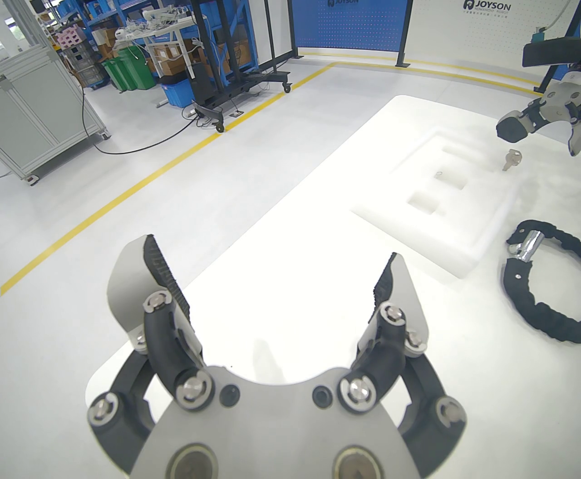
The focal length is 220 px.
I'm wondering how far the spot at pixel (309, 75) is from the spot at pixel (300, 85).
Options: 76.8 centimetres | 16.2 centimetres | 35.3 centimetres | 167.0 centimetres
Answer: 35.3 centimetres
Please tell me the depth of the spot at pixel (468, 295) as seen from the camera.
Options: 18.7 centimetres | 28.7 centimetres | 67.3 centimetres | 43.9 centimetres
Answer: 28.7 centimetres
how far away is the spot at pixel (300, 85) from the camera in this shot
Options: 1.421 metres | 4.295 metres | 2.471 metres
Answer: 2.471 metres
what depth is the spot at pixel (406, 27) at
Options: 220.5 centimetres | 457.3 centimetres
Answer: 220.5 centimetres
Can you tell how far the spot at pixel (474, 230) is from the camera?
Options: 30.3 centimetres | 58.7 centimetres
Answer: 30.3 centimetres
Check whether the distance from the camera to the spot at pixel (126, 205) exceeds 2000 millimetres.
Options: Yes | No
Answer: No
